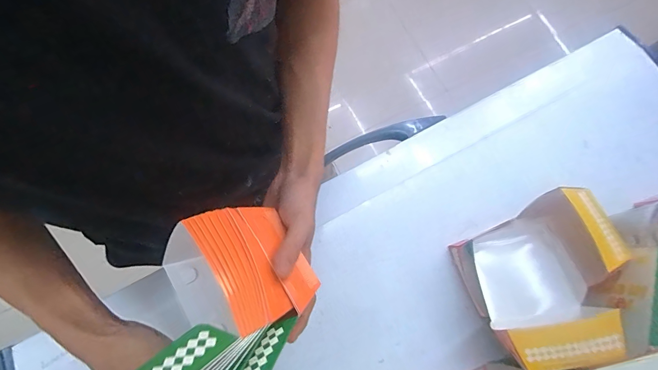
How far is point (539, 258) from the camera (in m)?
0.414
